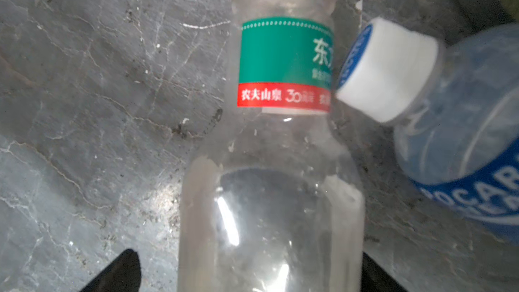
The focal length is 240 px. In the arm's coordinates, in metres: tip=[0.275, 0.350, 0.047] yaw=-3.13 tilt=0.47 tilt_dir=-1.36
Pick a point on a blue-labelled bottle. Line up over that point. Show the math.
Blue-labelled bottle: pixel (494, 139)
Where the gripper would land: (248, 222)
Offset right in the image ≈ 0.072 m
Offset up in the image ≈ 0.046 m
Image right, in the arm's axes = (cos(yaw), sin(yaw)) = (cos(-3.13), sin(-3.13)) = (-1.000, -0.012)
Image up, in the arm's axes = (-sin(yaw), cos(yaw)) = (0.012, -1.000)
Move = offset right * image right + offset up * image up = 0.072 * (-1.000, -0.012) + 0.046 * (0.012, -1.000) = (-0.071, -0.047) m
Target = tip + move = (0.275, 0.350) + (-0.071, -0.047) = (0.204, 0.303) m
Distance to move = sqrt((-0.071)^2 + (-0.047)^2) = 0.085 m
Lined up already (within 0.02 m)? 0.085 >= 0.02, so no
